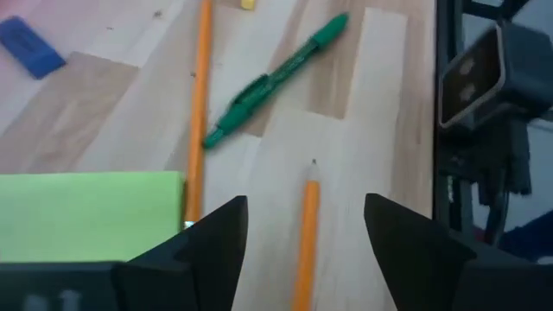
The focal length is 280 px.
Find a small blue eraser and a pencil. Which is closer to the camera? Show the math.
Small blue eraser: pixel (29, 48), depth ≈ 17.1 cm
Pencil: pixel (308, 242), depth ≈ 13.4 cm
Comparison: 13.4 < 17.1
Closer to the camera: pencil
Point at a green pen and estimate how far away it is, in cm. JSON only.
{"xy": [251, 99], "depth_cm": 16.1}
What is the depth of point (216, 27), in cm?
19.7
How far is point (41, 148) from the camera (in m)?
0.147
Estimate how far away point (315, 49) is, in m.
0.186
